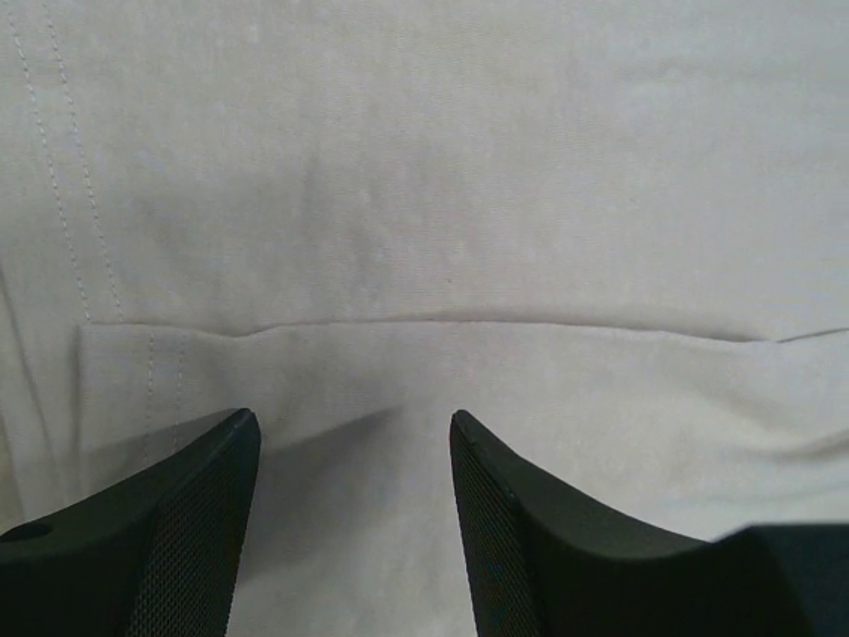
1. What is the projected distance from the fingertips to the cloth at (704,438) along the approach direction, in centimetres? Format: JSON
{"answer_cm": 3.3}
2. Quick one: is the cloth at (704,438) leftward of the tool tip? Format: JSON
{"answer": false}
